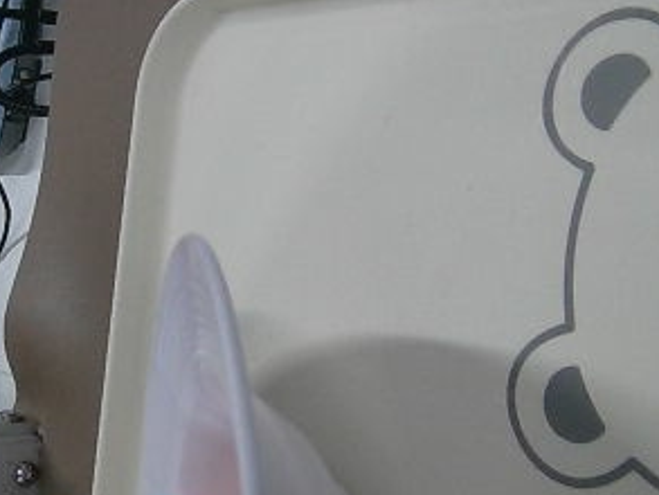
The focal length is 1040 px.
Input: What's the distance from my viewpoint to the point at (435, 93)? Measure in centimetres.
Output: Depth: 27.3 cm.
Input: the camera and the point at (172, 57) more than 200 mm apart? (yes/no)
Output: Yes
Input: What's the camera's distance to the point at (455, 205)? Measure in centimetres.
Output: Depth: 26.5 cm.
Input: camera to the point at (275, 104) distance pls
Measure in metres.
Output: About 0.315 m.
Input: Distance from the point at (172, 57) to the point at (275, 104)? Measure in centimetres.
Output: Somewhere around 5.1 cm.
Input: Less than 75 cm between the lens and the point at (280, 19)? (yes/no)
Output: Yes
